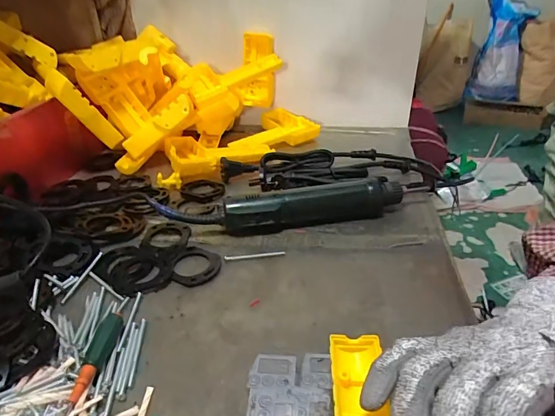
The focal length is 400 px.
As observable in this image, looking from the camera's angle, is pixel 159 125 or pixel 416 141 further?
pixel 416 141

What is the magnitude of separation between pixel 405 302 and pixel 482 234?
1492mm

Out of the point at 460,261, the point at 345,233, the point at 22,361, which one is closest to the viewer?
the point at 22,361

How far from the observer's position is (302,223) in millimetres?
458

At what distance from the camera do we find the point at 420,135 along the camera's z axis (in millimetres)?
1276

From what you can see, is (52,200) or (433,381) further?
(52,200)

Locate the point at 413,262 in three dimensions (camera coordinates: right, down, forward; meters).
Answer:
(0.135, 0.055, 0.394)

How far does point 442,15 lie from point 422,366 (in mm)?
2698

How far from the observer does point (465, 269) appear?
1.495 meters

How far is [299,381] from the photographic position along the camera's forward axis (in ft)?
0.949

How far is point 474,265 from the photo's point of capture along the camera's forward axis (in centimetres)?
150.8

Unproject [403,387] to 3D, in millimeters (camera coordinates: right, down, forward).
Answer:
(65, 92, 203)

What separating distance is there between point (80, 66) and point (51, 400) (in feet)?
1.453

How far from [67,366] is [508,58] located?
2.805 meters

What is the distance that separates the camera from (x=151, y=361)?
0.308 m

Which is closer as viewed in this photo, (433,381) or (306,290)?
(433,381)

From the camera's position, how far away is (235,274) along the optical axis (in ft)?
1.274

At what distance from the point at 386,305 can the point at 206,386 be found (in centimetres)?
16.5

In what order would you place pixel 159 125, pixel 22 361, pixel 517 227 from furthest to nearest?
pixel 517 227 > pixel 159 125 > pixel 22 361

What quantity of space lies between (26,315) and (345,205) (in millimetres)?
328

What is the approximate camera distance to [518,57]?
2381 millimetres

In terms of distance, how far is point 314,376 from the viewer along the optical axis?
0.291m

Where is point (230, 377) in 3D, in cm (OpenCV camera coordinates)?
(-3.5, 12.7, 29.7)
